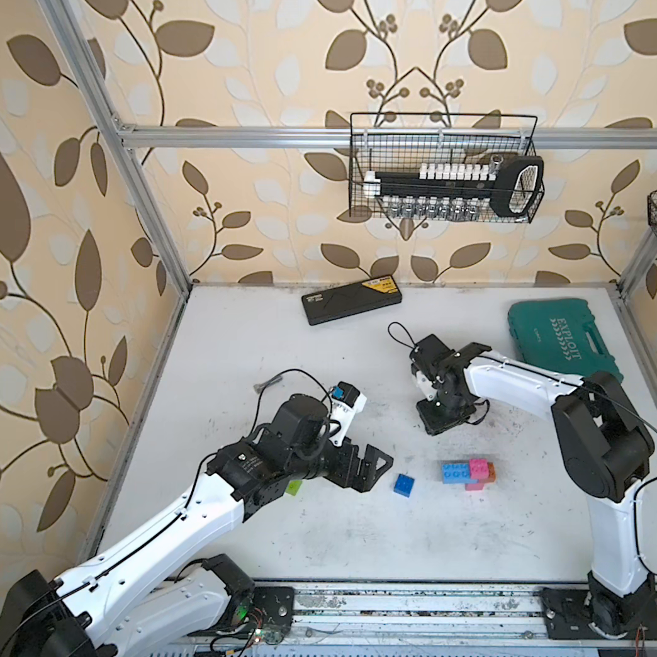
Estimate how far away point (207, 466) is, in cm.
55.3
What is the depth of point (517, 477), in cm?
90.5
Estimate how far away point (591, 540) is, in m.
0.64
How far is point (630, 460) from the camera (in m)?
0.54
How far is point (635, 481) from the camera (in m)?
0.57
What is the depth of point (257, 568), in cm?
81.2
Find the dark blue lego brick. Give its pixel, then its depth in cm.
(404, 484), 88.0 cm
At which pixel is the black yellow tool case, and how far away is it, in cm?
(337, 302), 117.0 cm
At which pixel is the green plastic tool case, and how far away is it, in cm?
(564, 335), 105.8 cm
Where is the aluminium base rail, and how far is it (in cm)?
(315, 613), 76.8 cm
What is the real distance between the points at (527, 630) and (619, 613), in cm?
15.9
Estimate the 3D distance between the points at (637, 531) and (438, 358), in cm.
37.4
